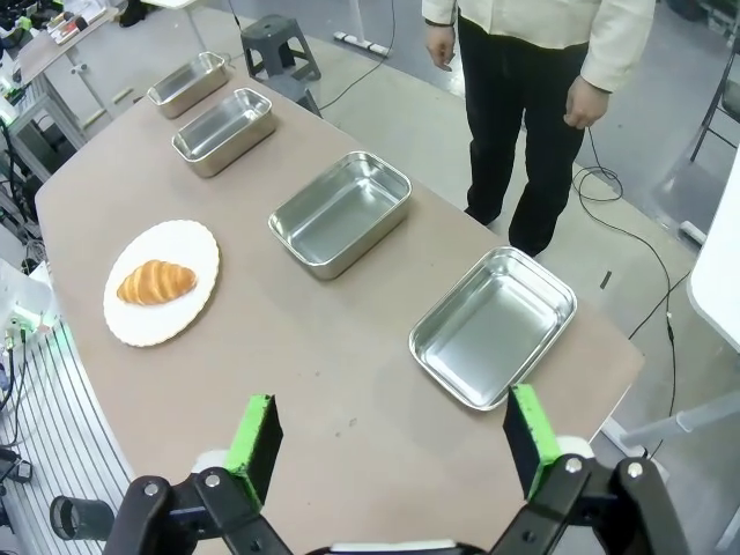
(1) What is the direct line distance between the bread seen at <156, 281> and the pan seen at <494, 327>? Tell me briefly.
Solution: Straight line: 477 millimeters.
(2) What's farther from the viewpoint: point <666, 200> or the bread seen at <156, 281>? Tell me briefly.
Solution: Point <666, 200>, I'd say.
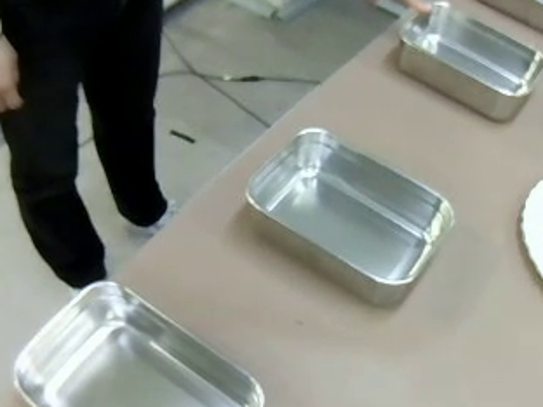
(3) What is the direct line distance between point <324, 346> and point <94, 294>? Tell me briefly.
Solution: Straight line: 209 millimeters.
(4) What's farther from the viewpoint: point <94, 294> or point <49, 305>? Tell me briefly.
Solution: Point <49, 305>, I'd say.
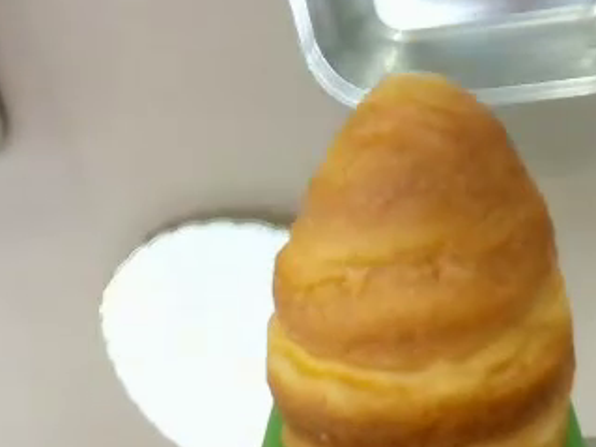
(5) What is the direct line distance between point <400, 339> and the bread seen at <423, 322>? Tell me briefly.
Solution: Straight line: 4 millimeters.
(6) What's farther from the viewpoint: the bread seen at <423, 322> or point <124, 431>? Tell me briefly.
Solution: Point <124, 431>, I'd say.
